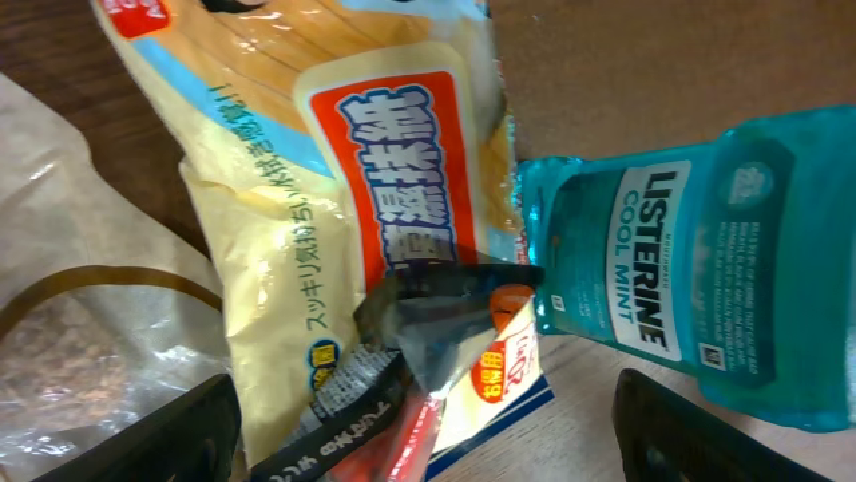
The lateral offset of the PanTree snack bag at (328, 101) from the gripper fingertips is 2.8 cm to the left.
In the gripper's forward direction, the gap from the tips to the PanTree snack bag at (328, 101) measures 5.9 cm.
Getting the TCP in line with the blue mouthwash bottle at (690, 238) takes 7.0 cm to the right and 2.3 cm up.
To line the gripper up with the PanTree snack bag at (328, 101) in its own frame, it must move 5.4 cm up.
The approach depth from the fingertips to the blue mouthwash bottle at (690, 238) is about 3.3 cm.
